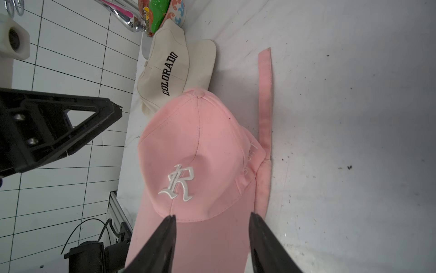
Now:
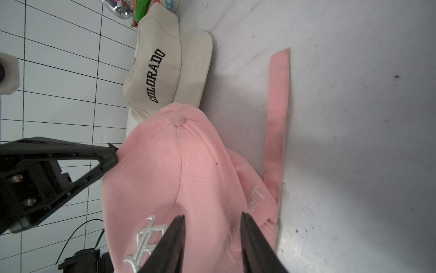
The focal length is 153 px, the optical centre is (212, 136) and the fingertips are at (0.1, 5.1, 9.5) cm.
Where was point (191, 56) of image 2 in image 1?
[198, 57]
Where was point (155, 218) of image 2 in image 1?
[182, 165]
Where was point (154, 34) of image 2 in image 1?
[169, 40]
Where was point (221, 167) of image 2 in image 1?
[233, 120]
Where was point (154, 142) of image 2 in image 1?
[179, 112]
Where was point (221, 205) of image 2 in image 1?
[235, 145]
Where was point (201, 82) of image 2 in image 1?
[208, 74]
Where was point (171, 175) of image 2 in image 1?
[191, 136]
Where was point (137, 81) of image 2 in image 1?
[154, 76]
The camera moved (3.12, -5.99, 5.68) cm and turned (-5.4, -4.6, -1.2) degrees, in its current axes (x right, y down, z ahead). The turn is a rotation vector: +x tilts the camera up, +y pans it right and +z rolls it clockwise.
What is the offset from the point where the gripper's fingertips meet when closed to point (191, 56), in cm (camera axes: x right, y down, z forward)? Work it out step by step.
Same point in image 1: (198, 57)
Lens distortion: small
With the camera's turn undone = (198, 57) rotated by (5.4, 4.6, 1.2) degrees = (212, 38)
Shift in x = 212 - 191 = 21 px
Pixels from centre = 212 - 212 = 0 px
Depth = (focal length * move right - pixels from centre * move ahead) / shift = (153 * 3.12 - 0 * 5.68) / 21 = (477.36 - 0) / 21 = 477.36 / 21 = 22.7 cm
Right of the camera: about -3.1 cm
Down from the camera: about -11.1 cm
Offset = (right, down, depth) - fingertips = (-3.1, -11.1, 22.7) - (0.1, 5.1, 9.5) = (-3.2, -16.2, 13.2) cm
Between the fingers? no
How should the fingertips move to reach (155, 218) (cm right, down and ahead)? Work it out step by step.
Same point in image 1: (182, 165)
Lens distortion: small
With the camera's turn undone = (182, 165) rotated by (5.4, 4.6, 1.2) degrees = (194, 150)
Shift in y = 150 - 218 = -68 px
Pixels from centre = 150 - 136 = 14 px
Depth = (focal length * move down - pixels from centre * move ahead) / shift = (153 * (-5.99) - 14 * 5.68) / (-68) = (-916.47 - 79.52) / (-68) = -995.99 / (-68) = 14.6 cm
Right of the camera: about -5.4 cm
Down from the camera: about 7.3 cm
Offset = (right, down, depth) - fingertips = (-5.4, 7.3, 14.6) - (0.1, 5.1, 9.5) = (-5.5, 2.2, 5.1) cm
Between the fingers? no
